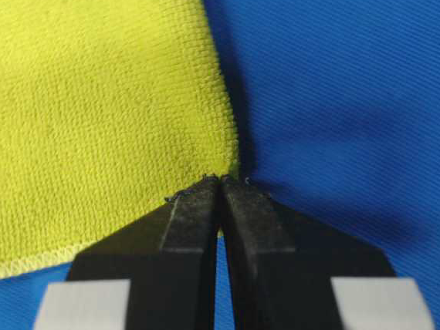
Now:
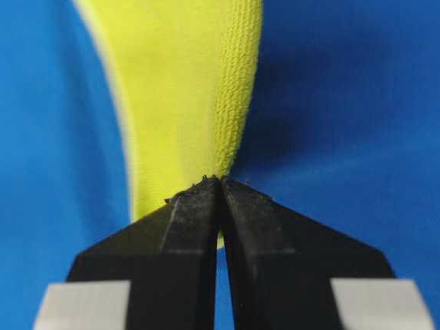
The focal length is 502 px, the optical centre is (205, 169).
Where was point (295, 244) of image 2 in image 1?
on the gripper
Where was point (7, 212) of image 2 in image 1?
out of view
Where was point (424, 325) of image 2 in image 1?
on the gripper
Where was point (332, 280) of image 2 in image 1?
on the gripper
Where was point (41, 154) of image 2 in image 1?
out of view
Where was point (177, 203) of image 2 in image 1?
on the gripper
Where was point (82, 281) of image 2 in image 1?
on the gripper
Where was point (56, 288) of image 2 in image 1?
on the gripper
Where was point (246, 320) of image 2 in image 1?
on the gripper
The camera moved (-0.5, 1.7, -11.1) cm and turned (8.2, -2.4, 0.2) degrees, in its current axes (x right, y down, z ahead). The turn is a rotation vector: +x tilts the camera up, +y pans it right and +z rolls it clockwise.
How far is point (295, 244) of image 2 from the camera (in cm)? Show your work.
In image 1: it moves with the camera, so can't triangulate
Depth by eye ≈ 9.2 cm
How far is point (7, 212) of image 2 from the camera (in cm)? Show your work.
In image 1: out of view, so can't triangulate
Depth by eye ≈ 30.1 cm
